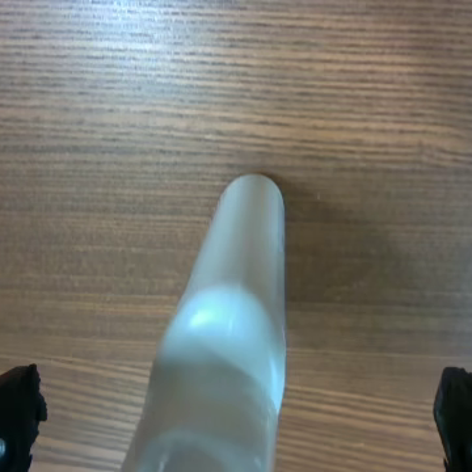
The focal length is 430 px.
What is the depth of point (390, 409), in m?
0.22
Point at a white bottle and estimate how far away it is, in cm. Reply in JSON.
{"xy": [206, 432], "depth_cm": 7.7}
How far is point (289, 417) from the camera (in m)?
0.23
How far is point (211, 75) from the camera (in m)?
0.16
